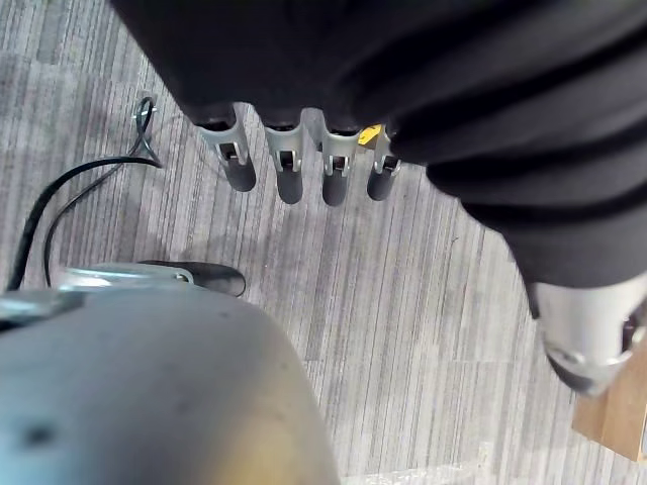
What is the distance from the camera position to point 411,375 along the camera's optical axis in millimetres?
745

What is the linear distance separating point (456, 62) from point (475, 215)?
3.5 cm

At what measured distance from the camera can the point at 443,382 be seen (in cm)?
78.3

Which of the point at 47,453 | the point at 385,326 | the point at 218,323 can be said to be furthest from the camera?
the point at 385,326

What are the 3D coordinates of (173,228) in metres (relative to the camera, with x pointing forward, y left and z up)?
(0.548, 0.270, 0.057)

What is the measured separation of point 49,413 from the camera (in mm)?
72

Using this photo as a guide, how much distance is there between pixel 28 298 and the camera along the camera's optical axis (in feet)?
0.384

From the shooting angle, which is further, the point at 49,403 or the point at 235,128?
the point at 235,128

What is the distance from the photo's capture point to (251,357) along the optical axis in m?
0.136

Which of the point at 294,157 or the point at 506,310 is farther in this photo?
the point at 506,310

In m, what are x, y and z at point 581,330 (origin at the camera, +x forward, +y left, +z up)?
(0.075, -0.059, -0.016)

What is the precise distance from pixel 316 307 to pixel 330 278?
0.066 metres

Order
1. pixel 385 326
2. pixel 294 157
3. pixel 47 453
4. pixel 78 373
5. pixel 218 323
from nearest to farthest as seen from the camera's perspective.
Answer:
pixel 47 453
pixel 78 373
pixel 218 323
pixel 294 157
pixel 385 326

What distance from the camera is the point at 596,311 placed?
70 millimetres

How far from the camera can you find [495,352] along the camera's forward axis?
0.846 metres

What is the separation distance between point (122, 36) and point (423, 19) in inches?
25.96

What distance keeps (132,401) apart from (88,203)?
0.556 meters

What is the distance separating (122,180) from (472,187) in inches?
23.50

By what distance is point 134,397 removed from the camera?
8.3 centimetres

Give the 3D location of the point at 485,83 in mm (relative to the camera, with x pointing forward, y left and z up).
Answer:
(50, -25, 28)

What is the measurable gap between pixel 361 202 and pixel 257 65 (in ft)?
1.985

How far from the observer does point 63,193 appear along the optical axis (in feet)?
1.624

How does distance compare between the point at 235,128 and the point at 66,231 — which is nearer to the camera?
the point at 235,128
